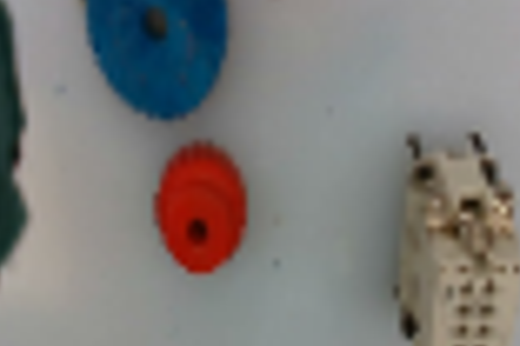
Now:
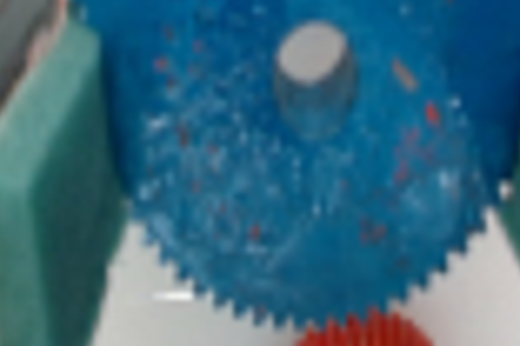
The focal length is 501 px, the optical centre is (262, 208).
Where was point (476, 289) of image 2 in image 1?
out of view
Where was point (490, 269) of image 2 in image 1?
out of view
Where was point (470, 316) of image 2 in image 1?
out of view
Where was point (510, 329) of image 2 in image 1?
out of view
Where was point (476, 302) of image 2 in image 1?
out of view
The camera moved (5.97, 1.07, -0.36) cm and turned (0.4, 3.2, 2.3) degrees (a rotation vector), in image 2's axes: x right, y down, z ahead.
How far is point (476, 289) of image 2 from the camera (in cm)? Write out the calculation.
Match in image 1: out of view, so can't triangulate
Depth by eye ≈ 31.6 cm
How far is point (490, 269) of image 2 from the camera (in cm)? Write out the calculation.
Match in image 1: out of view, so can't triangulate
Depth by eye ≈ 31.2 cm
